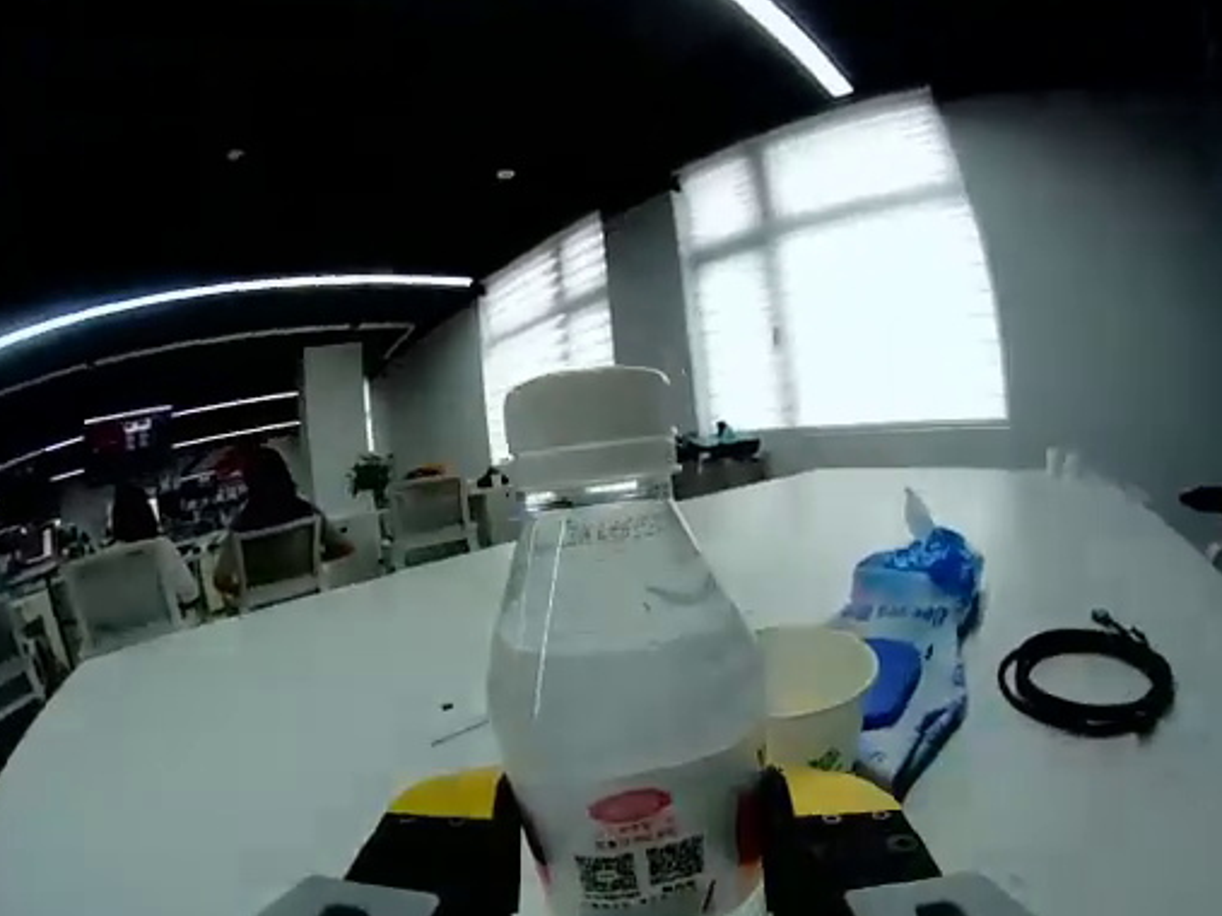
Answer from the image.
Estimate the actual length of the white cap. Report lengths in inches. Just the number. 1.2
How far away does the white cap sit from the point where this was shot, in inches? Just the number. 3.4
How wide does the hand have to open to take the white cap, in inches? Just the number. 0.7
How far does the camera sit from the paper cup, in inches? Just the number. 7.4
